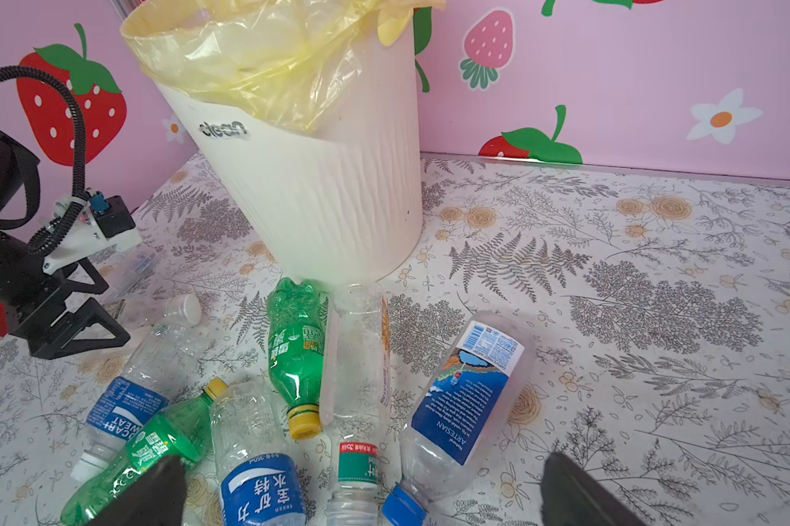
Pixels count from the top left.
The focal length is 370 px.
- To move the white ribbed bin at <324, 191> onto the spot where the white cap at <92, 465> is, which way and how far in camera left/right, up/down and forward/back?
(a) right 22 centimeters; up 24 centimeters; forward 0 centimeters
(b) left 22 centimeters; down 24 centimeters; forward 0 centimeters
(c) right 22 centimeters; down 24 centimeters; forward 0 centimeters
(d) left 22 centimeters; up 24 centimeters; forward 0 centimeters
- b
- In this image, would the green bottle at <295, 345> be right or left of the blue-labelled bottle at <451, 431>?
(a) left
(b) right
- a
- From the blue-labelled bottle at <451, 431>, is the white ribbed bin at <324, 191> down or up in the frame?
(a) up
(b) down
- a
